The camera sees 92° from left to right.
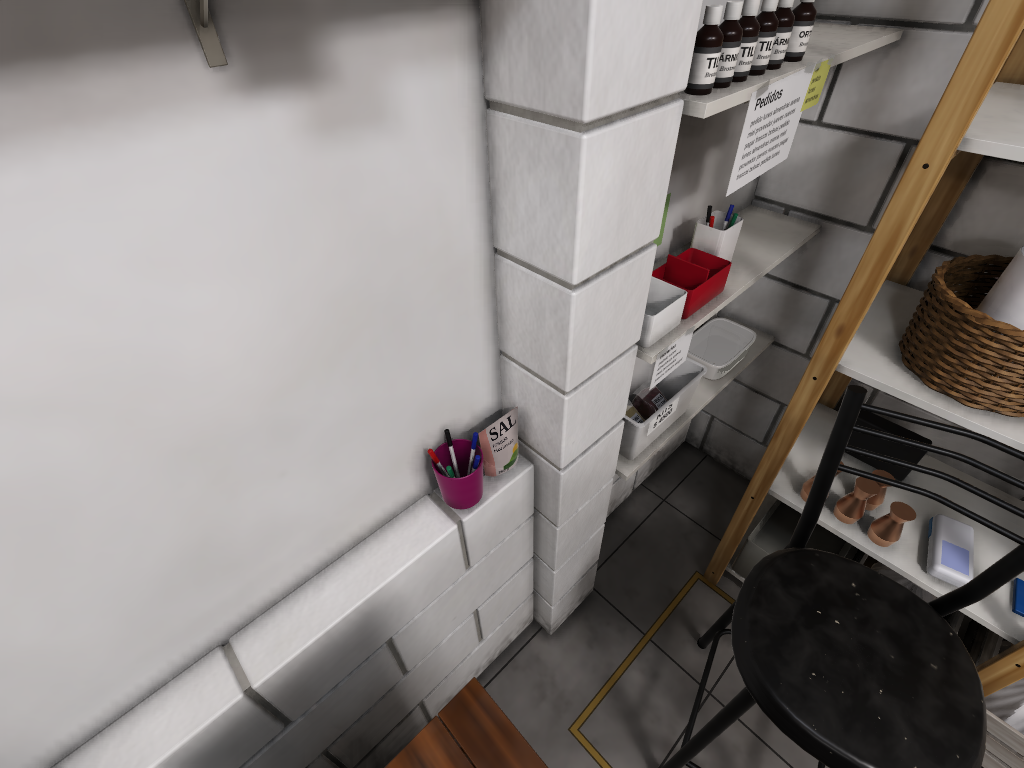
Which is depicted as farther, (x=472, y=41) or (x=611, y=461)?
(x=611, y=461)

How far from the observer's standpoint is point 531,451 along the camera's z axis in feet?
3.320

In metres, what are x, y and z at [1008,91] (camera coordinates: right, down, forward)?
(0.885, -0.521, 0.880)

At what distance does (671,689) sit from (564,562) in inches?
21.44

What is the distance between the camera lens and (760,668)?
0.785 meters

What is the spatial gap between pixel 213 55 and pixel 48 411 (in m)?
0.361

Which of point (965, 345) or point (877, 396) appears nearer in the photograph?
point (965, 345)

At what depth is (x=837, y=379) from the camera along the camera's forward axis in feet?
4.709

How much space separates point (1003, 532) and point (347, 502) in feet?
3.329

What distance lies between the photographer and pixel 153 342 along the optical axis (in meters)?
0.502

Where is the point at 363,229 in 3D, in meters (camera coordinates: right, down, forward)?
(-0.182, -0.189, 0.604)

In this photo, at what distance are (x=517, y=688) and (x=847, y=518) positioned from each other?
3.259 feet

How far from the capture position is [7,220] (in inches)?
15.25

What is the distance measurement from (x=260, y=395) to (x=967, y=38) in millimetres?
1415

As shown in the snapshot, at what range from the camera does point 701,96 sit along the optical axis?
26.01 inches

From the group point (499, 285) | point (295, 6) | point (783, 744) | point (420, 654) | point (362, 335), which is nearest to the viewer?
point (295, 6)

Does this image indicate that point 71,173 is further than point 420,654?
No

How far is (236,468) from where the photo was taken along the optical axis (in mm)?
643

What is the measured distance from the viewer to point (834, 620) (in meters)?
0.832

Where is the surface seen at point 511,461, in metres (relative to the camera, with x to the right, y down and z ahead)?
(-0.001, 0.156, 0.993)

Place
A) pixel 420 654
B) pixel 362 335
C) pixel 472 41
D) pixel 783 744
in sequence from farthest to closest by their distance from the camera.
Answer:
pixel 783 744, pixel 420 654, pixel 362 335, pixel 472 41

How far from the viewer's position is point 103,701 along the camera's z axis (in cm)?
67.4

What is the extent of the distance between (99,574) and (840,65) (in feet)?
5.387
